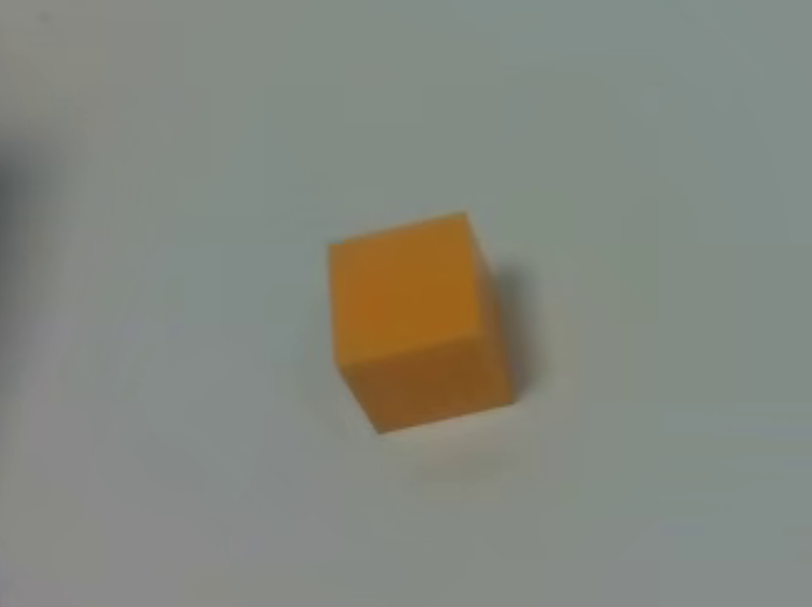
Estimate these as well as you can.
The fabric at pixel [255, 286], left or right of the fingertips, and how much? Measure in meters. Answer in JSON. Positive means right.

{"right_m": null}

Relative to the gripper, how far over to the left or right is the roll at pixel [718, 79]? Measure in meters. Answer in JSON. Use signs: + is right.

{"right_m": null}

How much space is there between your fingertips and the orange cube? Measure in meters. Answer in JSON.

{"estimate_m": 0.262}

